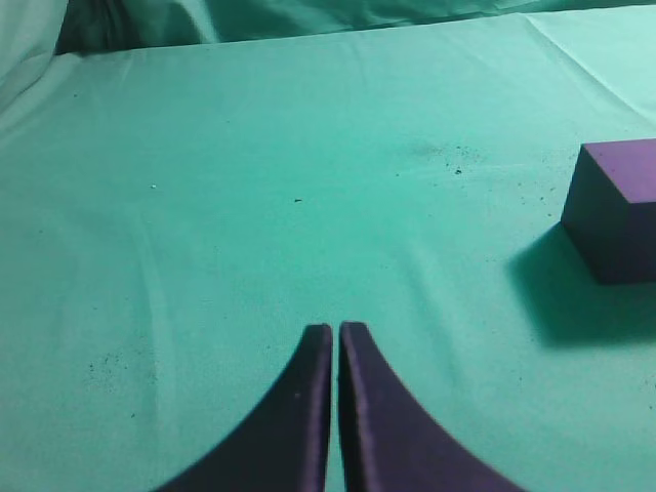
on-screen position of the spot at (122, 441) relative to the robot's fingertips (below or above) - below
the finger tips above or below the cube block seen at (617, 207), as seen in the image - below
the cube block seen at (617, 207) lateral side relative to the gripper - right
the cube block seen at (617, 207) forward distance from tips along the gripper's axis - 16.1 cm
